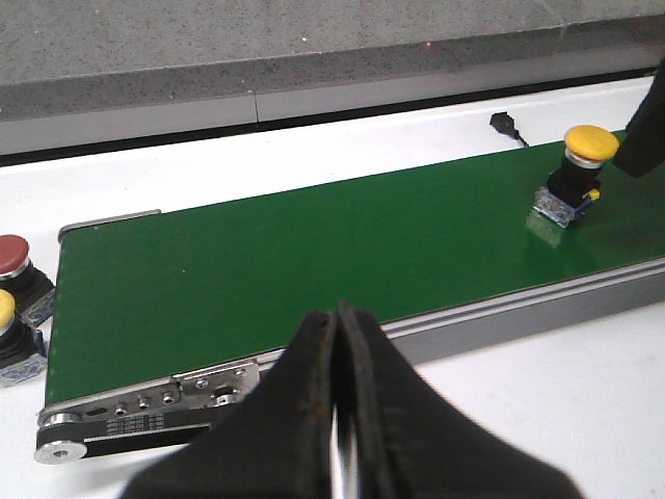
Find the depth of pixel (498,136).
61 cm
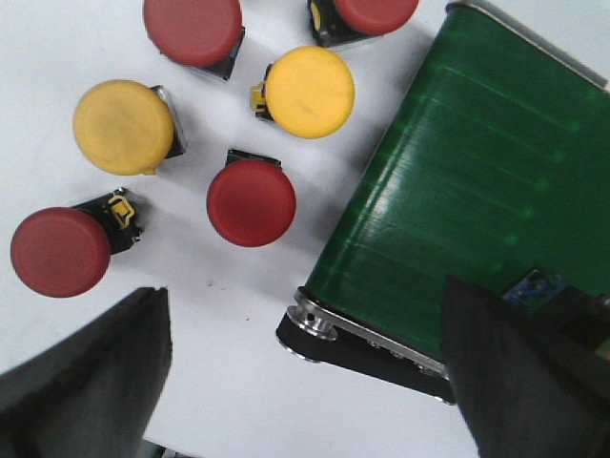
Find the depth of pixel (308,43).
27 cm
